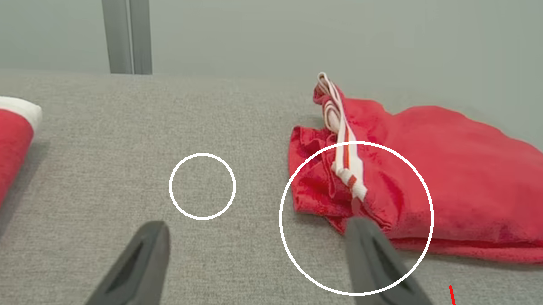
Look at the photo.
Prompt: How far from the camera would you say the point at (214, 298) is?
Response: That's 214 millimetres.

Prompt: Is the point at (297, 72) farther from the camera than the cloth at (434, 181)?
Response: Yes.

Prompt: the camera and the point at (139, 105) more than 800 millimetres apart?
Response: No.

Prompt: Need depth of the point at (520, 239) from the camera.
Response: Roughly 261 millimetres from the viewpoint.

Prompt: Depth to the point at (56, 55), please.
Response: About 738 millimetres.

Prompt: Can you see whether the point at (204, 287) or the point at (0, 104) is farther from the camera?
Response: The point at (0, 104) lies farther out.

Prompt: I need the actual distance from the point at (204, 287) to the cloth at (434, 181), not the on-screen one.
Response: About 143 millimetres.

